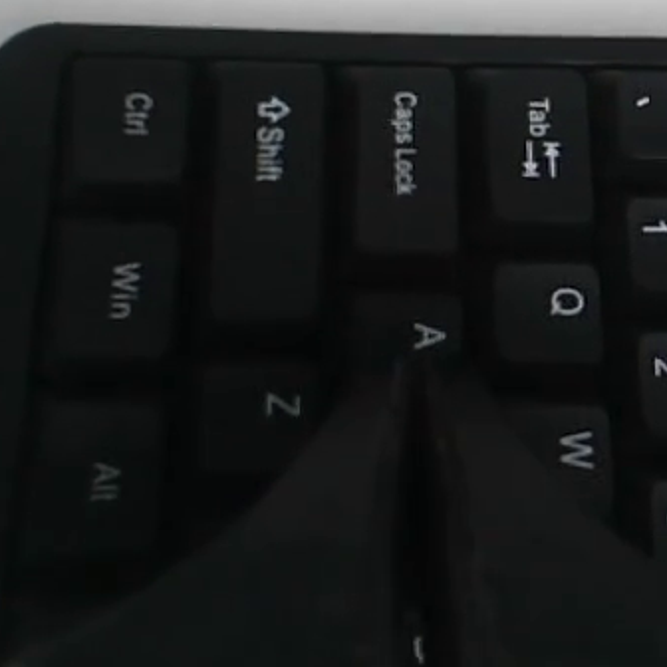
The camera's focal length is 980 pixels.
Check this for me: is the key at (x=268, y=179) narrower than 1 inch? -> yes
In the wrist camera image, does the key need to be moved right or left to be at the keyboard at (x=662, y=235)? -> right
